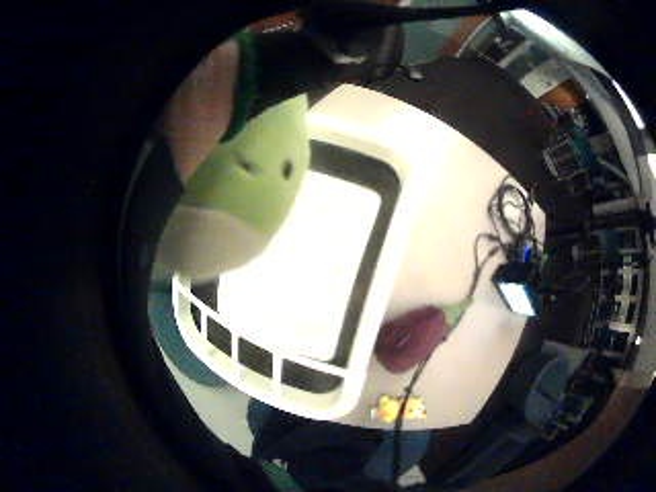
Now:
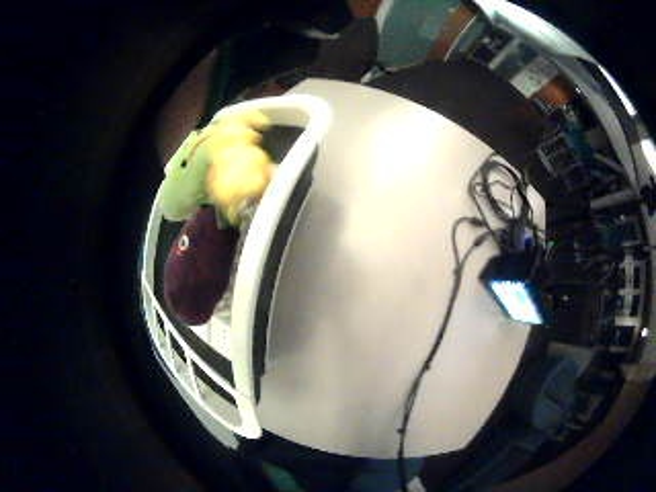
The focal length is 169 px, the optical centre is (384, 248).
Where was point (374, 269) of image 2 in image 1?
[419, 272]
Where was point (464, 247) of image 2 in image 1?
[482, 256]
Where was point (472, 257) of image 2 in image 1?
[487, 263]
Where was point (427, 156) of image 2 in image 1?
[457, 180]
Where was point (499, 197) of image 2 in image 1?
[509, 216]
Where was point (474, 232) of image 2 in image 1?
[489, 245]
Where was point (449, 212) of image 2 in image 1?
[472, 228]
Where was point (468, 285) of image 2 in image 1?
[483, 285]
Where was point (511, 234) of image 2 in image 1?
[516, 247]
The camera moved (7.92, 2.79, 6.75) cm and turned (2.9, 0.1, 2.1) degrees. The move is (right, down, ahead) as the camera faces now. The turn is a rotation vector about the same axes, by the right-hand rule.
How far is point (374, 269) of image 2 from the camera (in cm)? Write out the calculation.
In image 1: (419, 272)
Lens distortion: small
Without the rotation = (419, 272) rotated by (-2.9, -0.1, -2.1) degrees = (420, 279)
Disparity in x = 420 - 374 = 46 px
Pixels from centre = 420 - 384 = 36 px
Depth = (focal length * move right - pixels from centre * move ahead) / disparity = (169 * 7.92 - 36 * 6.75) / 46 = (1338.48 - 243) / 46 = 1095.48 / 46 = 23.8 cm
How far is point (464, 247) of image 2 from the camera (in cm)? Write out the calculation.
In image 1: (482, 256)
Lens distortion: too large to triangulate
Depth ≈ 26.0 cm
